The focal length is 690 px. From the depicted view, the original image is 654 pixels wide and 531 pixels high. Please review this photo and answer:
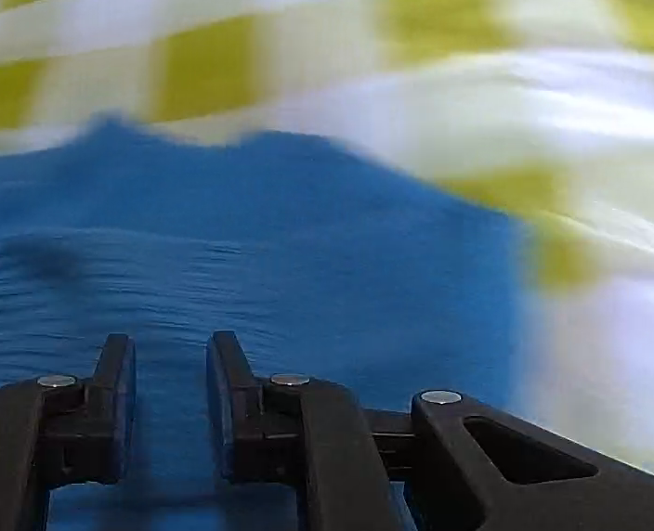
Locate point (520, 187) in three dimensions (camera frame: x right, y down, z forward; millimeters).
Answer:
(69, -25, 237)

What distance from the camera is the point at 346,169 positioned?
247 millimetres

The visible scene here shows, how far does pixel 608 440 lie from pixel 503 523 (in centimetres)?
12.6

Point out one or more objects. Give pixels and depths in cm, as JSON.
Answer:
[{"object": "sweater", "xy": [74, 257], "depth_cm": 21.0}]

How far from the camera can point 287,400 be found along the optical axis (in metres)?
0.102

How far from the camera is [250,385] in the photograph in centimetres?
10.8

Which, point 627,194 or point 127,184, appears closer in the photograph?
point 627,194

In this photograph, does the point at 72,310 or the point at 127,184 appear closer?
the point at 72,310

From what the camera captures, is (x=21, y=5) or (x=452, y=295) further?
(x=21, y=5)

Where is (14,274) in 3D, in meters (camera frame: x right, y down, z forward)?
(-0.103, 0.004, 0.213)

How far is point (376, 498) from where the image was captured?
0.072 m

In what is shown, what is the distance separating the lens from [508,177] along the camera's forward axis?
24.1 centimetres

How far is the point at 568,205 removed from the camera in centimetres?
22.8

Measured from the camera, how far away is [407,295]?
207mm

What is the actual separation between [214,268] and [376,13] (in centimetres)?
15.5

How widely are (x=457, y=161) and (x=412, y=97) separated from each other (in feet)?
0.124

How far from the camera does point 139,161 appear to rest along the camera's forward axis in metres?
0.261

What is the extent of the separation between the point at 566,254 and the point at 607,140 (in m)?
0.055
